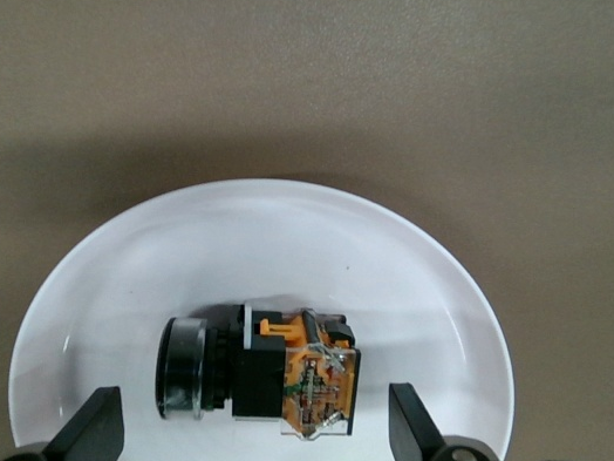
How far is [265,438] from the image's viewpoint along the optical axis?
0.617 feet

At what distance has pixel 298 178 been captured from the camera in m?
0.164

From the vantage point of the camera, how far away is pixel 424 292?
0.170 metres

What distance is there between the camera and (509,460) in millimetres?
200

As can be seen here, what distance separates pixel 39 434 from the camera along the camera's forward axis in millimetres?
170

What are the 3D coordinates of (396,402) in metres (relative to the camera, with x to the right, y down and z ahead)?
(0.027, 0.053, 0.140)

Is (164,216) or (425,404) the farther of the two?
(425,404)

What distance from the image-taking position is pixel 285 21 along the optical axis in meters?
0.149

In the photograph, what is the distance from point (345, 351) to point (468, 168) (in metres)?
0.078

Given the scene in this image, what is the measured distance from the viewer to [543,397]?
19.3 centimetres

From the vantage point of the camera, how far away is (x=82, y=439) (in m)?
0.118

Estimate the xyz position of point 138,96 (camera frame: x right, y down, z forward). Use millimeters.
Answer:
(-58, -46, 153)

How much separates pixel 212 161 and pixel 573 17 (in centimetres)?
13.1

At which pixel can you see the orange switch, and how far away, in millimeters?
(259, 368), 148 millimeters

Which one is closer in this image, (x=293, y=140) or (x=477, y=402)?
(x=293, y=140)

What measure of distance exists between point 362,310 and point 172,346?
0.233ft

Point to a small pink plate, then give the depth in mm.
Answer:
(259, 232), 162 mm

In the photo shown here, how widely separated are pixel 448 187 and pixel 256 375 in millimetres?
95
